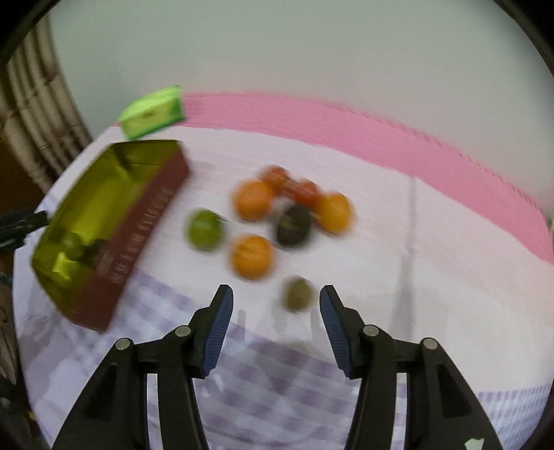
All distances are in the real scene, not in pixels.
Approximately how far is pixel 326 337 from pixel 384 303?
0.060 m

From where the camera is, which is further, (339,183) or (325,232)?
(339,183)

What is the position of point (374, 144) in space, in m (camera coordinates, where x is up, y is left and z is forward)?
(0.136, -0.150, 0.280)

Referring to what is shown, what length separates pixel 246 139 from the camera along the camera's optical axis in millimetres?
295

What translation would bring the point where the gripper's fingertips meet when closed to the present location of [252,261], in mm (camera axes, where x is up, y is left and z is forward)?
(16, 18, 36)

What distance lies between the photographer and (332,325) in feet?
0.305

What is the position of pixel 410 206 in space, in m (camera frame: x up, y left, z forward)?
(0.033, -0.160, 0.217)

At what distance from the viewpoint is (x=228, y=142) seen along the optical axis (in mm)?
294

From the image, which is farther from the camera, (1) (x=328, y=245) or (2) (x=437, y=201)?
(2) (x=437, y=201)

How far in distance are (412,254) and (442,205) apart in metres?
0.104

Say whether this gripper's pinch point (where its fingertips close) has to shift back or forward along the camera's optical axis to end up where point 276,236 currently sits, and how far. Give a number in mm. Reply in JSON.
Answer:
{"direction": "forward", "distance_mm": 62}

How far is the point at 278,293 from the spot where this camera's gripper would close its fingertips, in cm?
4.7

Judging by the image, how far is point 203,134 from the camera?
1.030 ft

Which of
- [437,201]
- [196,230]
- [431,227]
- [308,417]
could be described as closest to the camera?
[308,417]

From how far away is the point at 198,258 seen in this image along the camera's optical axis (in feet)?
0.637

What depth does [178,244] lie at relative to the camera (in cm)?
20.3

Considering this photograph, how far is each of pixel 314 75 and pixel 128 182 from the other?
14.42 inches

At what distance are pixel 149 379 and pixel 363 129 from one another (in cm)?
42.6

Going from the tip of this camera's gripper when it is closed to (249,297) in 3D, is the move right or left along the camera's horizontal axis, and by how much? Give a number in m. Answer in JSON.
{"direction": "left", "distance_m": 0.023}

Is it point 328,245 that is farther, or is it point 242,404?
point 328,245

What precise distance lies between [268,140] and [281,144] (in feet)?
0.074

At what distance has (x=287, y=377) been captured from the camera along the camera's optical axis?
13.7 centimetres

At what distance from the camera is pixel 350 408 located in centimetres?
11.8

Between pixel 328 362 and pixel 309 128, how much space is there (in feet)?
1.026

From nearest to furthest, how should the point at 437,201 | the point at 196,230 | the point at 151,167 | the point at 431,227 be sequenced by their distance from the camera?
the point at 196,230
the point at 431,227
the point at 437,201
the point at 151,167

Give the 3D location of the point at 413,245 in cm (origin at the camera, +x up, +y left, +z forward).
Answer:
(-1.1, -14.4, 19.0)

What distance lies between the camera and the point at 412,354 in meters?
0.061
